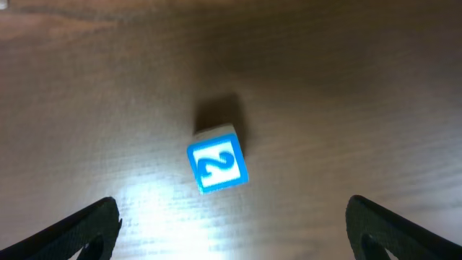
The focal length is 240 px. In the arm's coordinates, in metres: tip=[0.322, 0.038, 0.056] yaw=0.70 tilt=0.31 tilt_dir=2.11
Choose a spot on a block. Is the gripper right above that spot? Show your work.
Block: pixel (215, 156)
Spot straight below the gripper: (225, 180)
Offset right in the picture ~ -0.006 m
Offset up in the picture ~ 0.015 m
Picture right, in the arm's axes = (cos(yaw), sin(yaw)) = (cos(0.70), sin(0.70)) = (0.765, 0.644)
Picture up, in the arm's axes = (-sin(yaw), cos(yaw)) = (-0.644, 0.765)
Move = offset right * picture right + offset up * picture up = -0.006 * (0.765, 0.644) + 0.015 * (-0.644, 0.765) = (-0.014, 0.008) m
Goal = tip + move = (0.322, 0.038) + (-0.014, 0.008) = (0.308, 0.046) m
Length of the move = sqrt((-0.014)**2 + 0.008**2) = 0.016 m
Lined up (within 0.02 m)? 0.016 < 0.02, so yes
